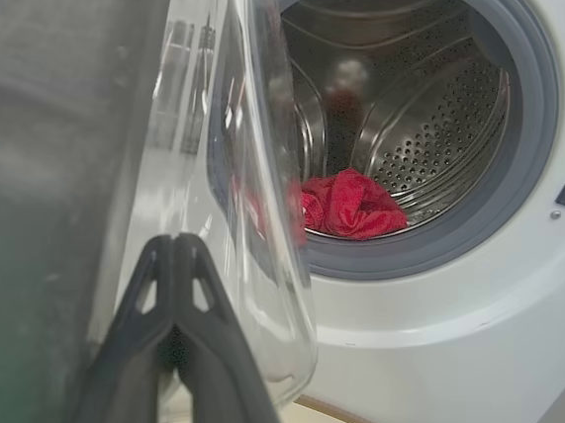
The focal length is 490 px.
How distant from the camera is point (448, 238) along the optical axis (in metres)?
0.547

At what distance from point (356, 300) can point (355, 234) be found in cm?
7.8

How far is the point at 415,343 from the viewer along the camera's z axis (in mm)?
589

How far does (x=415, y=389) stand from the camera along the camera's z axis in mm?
615

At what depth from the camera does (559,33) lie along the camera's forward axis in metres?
0.449

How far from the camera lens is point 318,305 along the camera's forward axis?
1.990ft

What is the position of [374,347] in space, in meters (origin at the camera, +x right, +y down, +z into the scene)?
(0.100, 0.153, 0.596)

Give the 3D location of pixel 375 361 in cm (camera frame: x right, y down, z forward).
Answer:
(10.2, 17.1, 60.5)

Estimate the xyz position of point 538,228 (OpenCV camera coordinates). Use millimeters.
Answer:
(245, 15, 534)

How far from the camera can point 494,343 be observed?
57.5cm

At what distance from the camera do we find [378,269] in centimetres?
57.3

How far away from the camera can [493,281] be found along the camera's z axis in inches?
22.11

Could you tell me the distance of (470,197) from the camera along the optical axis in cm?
54.5
